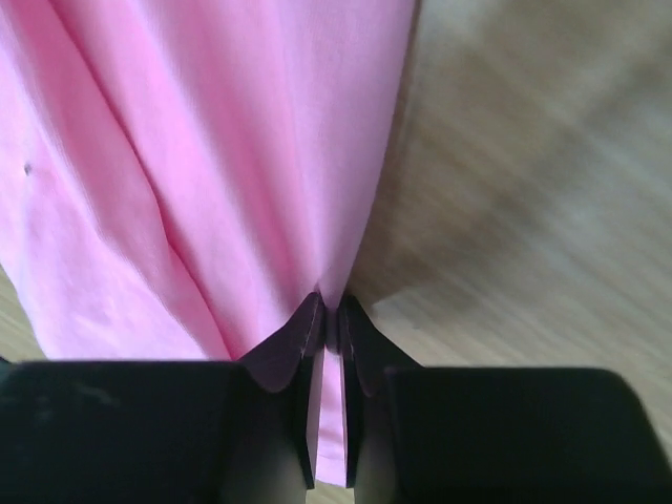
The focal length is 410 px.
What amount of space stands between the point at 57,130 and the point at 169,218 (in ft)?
0.148

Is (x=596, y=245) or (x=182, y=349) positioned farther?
(x=182, y=349)

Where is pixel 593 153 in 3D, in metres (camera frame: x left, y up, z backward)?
(-0.061, 0.023, -0.098)

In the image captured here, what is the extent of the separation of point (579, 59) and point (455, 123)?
29 millimetres

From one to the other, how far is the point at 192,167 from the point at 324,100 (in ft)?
0.180

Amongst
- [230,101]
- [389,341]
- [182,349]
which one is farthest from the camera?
[182,349]

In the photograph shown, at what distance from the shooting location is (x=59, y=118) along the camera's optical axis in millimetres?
135

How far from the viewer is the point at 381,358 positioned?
0.086 m

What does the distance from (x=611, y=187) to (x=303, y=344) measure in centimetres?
8.5

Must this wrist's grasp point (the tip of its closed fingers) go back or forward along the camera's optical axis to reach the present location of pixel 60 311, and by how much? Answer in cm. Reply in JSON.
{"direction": "forward", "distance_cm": 5.5}

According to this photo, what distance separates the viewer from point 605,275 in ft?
0.376

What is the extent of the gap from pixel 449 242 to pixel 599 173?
0.042m

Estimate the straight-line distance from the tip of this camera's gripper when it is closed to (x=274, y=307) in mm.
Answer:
21

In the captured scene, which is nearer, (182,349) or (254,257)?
(254,257)

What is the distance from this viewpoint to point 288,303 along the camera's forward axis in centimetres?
15.2

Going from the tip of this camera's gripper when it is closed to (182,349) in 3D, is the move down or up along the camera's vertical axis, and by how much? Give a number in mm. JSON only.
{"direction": "down", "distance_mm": 27}

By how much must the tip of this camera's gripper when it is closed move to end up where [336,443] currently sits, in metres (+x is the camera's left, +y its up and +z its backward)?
(-0.002, -0.065, -0.027)

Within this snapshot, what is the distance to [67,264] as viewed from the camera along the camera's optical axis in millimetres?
184

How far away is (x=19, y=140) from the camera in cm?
15.3

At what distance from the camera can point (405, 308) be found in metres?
0.146

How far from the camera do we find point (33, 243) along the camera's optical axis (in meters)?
0.181

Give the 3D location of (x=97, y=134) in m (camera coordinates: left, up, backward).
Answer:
(0.082, 0.040, -0.139)

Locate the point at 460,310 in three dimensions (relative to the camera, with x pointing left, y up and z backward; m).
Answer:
(-0.041, -0.020, -0.138)

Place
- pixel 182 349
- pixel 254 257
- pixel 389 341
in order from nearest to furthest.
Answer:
pixel 389 341 < pixel 254 257 < pixel 182 349

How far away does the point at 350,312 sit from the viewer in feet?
0.396

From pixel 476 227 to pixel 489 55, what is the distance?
0.046 metres

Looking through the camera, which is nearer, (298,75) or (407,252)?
(298,75)
